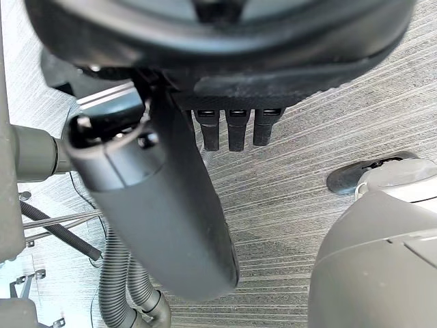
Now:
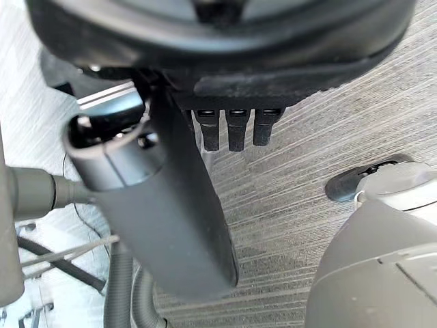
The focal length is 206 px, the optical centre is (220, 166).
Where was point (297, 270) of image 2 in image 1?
[289, 257]
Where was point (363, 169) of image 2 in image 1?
[368, 163]
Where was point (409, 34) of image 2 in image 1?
[429, 29]
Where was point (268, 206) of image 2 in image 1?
[268, 193]
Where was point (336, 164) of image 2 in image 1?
[340, 157]
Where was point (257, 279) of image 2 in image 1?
[250, 262]
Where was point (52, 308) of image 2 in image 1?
[44, 276]
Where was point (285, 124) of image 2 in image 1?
[293, 112]
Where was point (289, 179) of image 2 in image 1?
[292, 168]
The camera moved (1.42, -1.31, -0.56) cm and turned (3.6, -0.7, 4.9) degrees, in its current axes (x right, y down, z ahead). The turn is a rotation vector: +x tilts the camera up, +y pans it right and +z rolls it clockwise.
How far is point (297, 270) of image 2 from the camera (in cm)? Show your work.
Match in image 1: (289, 257)
Lens distortion: small
Corrected for the turn = (289, 257) rotated by (-3.6, 0.7, -4.9) degrees = (302, 267)
Parallax in x = 302 − 297 = 5 px, too small to triangulate
Estimated depth ≈ 60.1 cm
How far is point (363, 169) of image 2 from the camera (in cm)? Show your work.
Match in image 1: (368, 163)
Lens distortion: small
Corrected for the turn = (368, 163) rotated by (-3.6, 0.7, -4.9) degrees = (371, 163)
Parallax in x = 371 − 363 = 8 px, too small to triangulate
Estimated depth ≈ 50.7 cm
